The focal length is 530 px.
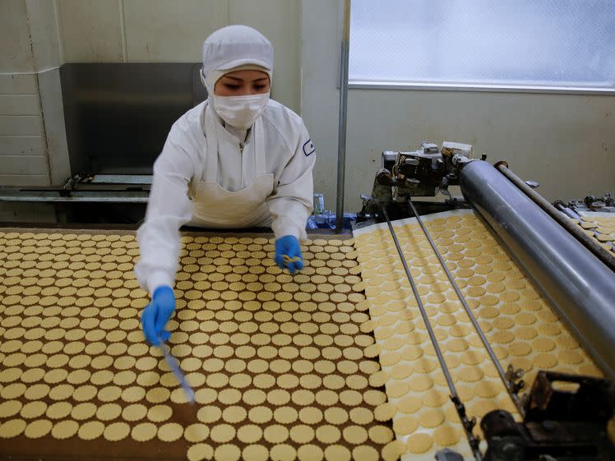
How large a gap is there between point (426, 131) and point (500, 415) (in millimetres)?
3277

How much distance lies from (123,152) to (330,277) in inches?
108

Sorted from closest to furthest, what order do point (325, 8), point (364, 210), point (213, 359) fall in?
point (213, 359) < point (364, 210) < point (325, 8)

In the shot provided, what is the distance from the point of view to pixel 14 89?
11.6ft

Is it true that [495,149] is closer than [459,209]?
No

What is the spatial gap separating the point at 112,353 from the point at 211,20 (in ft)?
9.71

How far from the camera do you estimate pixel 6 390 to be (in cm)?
140

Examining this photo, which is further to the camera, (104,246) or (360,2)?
(360,2)

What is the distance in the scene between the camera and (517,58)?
405cm

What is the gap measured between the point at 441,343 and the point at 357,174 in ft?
9.10

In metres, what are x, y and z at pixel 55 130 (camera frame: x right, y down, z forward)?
(-1.80, -0.72, 3.78)

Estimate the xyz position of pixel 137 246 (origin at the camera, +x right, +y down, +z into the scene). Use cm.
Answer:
(-68, 7, 213)

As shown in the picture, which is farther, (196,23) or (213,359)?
(196,23)

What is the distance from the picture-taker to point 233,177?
2065mm

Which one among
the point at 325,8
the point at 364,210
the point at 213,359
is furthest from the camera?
the point at 325,8

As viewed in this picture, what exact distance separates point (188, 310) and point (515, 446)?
1.09 metres

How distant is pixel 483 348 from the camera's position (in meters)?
1.56

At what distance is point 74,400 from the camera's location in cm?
137

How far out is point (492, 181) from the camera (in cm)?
204

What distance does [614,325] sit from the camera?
1221mm

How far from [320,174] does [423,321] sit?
263cm

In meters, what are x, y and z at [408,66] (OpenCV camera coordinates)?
(0.78, -1.27, 4.08)

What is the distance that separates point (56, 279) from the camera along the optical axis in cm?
190
